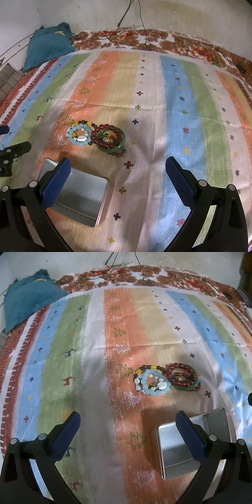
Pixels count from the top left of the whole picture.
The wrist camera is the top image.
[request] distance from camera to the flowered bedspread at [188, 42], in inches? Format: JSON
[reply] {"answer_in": 23.2}
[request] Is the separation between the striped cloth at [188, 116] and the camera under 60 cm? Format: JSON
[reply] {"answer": true}
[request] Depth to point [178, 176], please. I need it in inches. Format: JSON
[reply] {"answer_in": 3.4}
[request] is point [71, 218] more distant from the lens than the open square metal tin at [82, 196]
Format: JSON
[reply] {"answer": false}
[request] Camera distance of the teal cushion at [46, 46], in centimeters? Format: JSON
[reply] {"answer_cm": 52.0}
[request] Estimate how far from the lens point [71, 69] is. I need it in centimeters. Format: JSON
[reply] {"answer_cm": 48.0}
